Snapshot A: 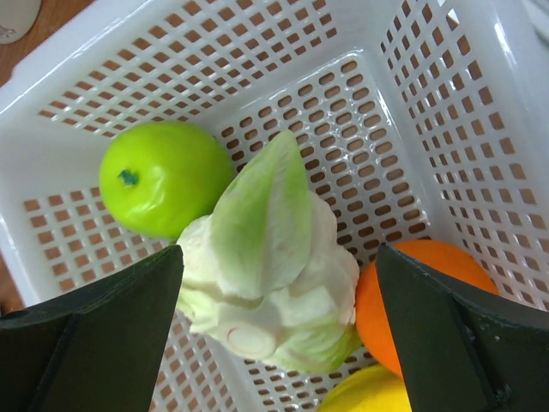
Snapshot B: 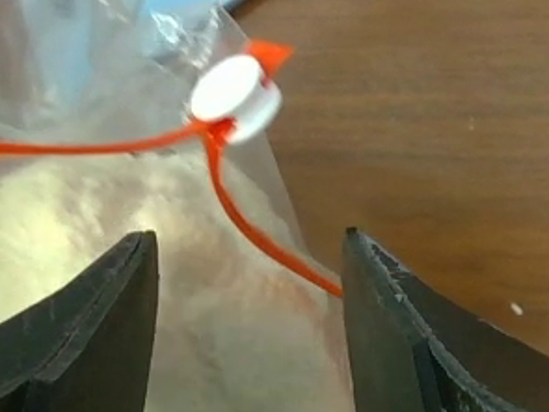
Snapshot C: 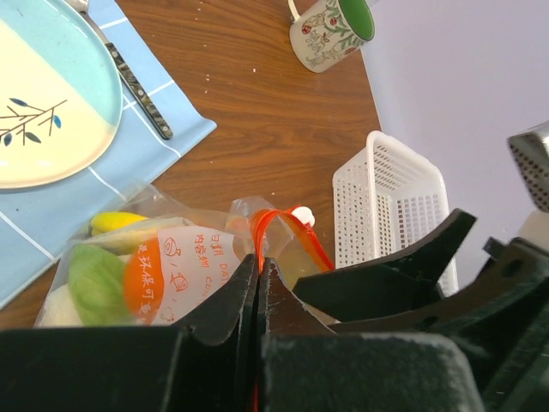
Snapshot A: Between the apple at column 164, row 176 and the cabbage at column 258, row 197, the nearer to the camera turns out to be the cabbage.
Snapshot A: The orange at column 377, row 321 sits 0.18 m from the camera.
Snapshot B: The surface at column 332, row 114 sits 0.35 m from the camera.
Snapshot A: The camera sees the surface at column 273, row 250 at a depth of 0.16 m.
